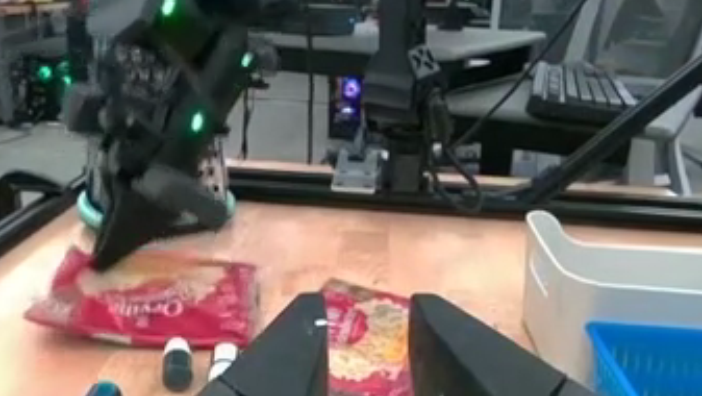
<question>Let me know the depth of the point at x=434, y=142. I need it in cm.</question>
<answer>Estimated at 76.5cm.</answer>
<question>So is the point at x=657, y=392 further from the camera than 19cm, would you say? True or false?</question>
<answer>true</answer>
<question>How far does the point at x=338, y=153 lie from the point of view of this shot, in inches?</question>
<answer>Depth: 35.2in.</answer>
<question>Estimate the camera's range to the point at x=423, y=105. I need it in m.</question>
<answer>I'd say 0.741m.</answer>
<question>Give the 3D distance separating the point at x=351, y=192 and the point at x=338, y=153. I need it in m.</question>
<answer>~0.139m</answer>
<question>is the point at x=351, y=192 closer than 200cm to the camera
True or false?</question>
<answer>true</answer>
